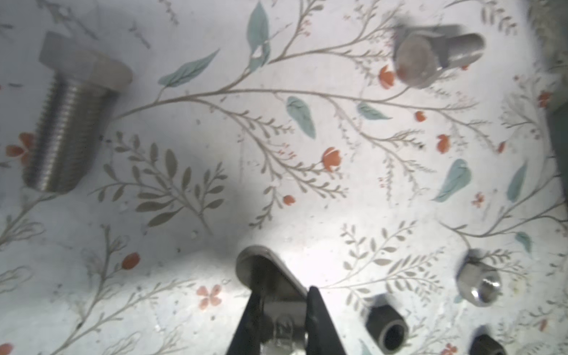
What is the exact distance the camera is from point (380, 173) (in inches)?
5.52

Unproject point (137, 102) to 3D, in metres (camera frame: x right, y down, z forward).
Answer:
(-0.062, -0.030, 0.100)

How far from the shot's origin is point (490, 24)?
14.9 cm

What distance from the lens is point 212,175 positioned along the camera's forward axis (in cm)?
11.3

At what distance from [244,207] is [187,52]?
0.230 ft

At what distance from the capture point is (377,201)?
5.60 inches

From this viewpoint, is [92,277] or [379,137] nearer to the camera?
[92,277]

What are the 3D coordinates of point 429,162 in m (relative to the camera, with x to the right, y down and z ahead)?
(0.089, -0.009, 0.150)

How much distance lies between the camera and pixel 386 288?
0.153 meters

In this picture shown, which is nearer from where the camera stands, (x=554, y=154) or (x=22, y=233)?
(x=22, y=233)

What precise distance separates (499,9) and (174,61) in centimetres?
19.8

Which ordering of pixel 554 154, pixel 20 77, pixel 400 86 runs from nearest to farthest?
pixel 20 77, pixel 400 86, pixel 554 154

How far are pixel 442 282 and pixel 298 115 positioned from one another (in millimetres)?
143

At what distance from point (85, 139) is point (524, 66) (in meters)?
0.255

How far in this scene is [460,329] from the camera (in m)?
0.178

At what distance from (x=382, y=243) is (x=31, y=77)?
7.04 inches

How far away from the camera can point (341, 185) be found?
5.27 inches

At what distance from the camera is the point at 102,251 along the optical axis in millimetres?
105

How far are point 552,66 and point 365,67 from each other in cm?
15.6

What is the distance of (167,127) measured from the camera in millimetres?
105

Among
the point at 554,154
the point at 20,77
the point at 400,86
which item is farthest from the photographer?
the point at 554,154

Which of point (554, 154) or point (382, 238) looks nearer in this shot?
point (382, 238)

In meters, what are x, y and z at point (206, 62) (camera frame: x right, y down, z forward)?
(-0.034, -0.048, 0.106)
